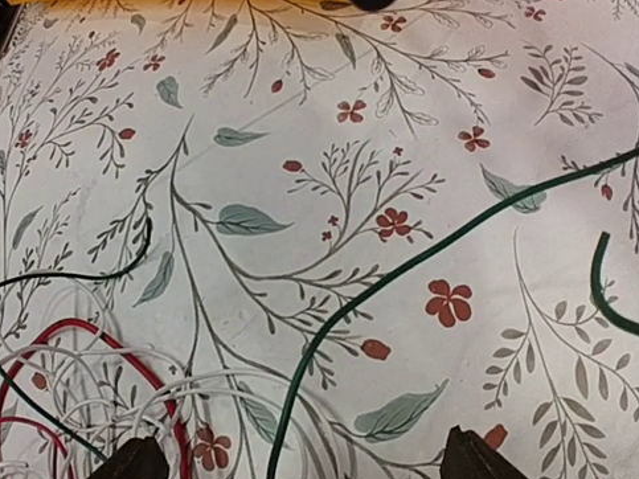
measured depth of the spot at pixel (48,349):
6.8 in.
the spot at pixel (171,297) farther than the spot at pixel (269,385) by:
0.9 in.
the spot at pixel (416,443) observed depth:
5.1 in.
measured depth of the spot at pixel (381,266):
6.2 in.
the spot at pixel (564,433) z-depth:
4.7 in.
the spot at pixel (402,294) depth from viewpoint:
6.0 in.
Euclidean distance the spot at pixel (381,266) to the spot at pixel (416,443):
2.4 in.
